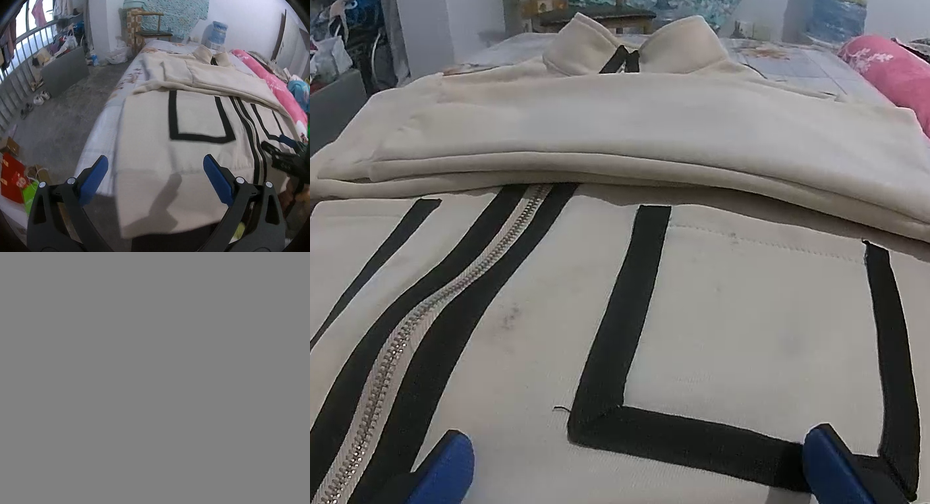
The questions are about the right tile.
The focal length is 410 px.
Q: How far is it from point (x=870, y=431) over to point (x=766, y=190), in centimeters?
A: Roughly 11.7 cm.
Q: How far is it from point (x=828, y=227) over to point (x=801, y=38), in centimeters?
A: Roughly 191.7 cm.
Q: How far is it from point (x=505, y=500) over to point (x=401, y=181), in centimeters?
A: Roughly 19.9 cm.
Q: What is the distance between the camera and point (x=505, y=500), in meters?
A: Around 0.091 m.
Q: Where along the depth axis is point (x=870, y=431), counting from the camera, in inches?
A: Its depth is about 4.1 in.
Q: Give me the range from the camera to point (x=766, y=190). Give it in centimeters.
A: Depth: 18.2 cm.
